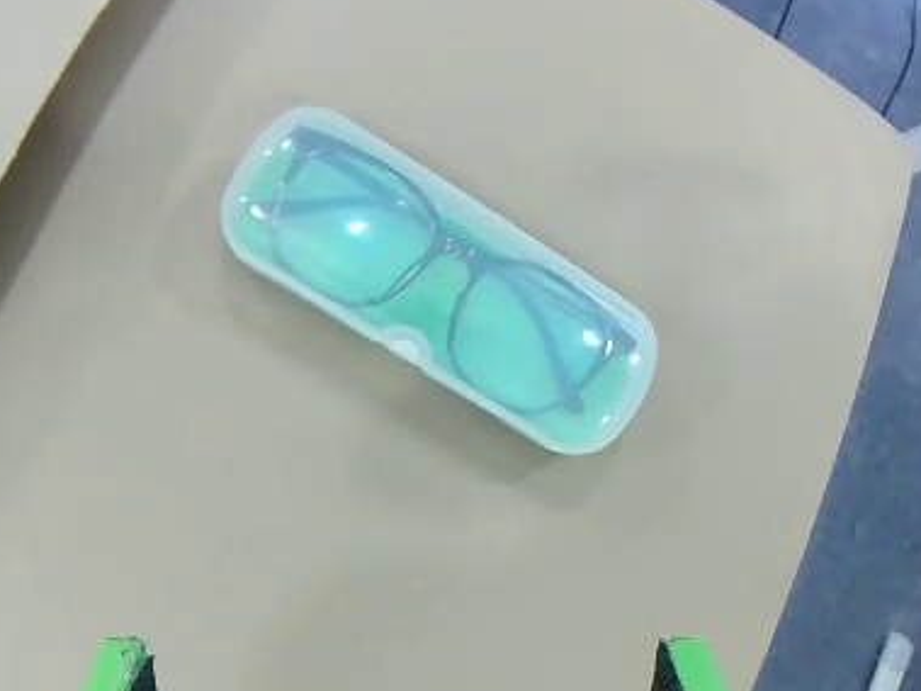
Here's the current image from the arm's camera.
the mint-green translucent oblong case @ (x=346, y=222) est. width: 6.0 cm
object length the mint-green translucent oblong case @ (x=346, y=222): 16.1 cm
camera range to the mint-green translucent oblong case @ (x=346, y=222): 28.9 cm
